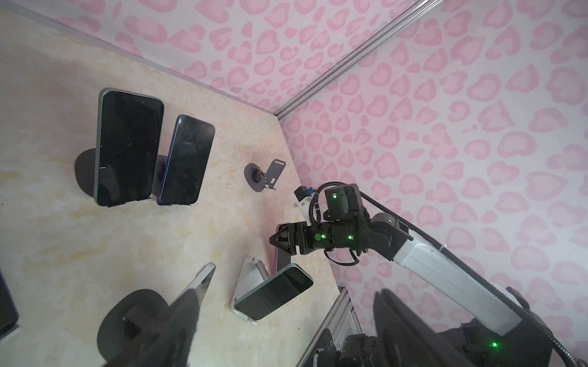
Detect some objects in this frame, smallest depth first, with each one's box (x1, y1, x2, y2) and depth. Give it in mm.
- black smartphone: [94, 88, 164, 206]; 259 mm
- black phone stand: [97, 289, 168, 362]; 277 mm
- black phone stand: [74, 148, 96, 197]; 301 mm
- black smartphone: [158, 115, 215, 205]; 356 mm
- black smartphone: [234, 263, 313, 321]; 368 mm
- white phone stand: [230, 256, 270, 325]; 474 mm
- black phone stand: [244, 159, 286, 192]; 605 mm

